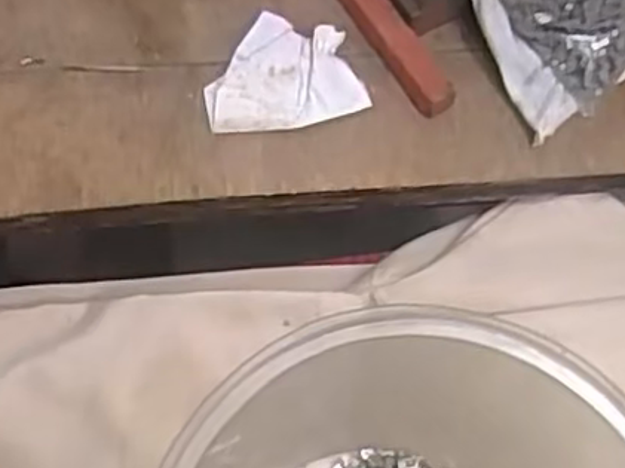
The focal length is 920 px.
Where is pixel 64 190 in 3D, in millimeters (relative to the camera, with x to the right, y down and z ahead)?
(-82, -14, 302)

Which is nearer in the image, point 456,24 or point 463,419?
point 463,419

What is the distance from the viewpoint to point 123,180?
0.997 ft

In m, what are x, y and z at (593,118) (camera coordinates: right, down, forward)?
(0.097, -0.040, 0.321)

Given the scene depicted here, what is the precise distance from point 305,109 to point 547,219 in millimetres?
98

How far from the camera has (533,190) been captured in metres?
0.324

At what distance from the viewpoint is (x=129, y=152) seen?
0.306m

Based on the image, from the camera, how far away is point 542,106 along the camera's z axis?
1.035ft

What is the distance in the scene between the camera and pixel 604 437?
294 millimetres

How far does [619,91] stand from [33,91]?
0.203 m

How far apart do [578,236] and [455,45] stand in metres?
0.082

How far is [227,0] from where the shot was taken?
33.3cm

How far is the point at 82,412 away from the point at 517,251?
0.159 metres

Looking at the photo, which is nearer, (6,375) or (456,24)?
(6,375)

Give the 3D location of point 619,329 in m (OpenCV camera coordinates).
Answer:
(0.106, 0.033, 0.323)

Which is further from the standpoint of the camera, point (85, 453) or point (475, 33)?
point (475, 33)

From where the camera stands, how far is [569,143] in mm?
318

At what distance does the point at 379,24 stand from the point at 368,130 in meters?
0.040

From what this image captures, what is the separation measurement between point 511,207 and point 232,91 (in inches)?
4.28

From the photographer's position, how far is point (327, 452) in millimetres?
305

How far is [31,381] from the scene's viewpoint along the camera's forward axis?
29.8 cm
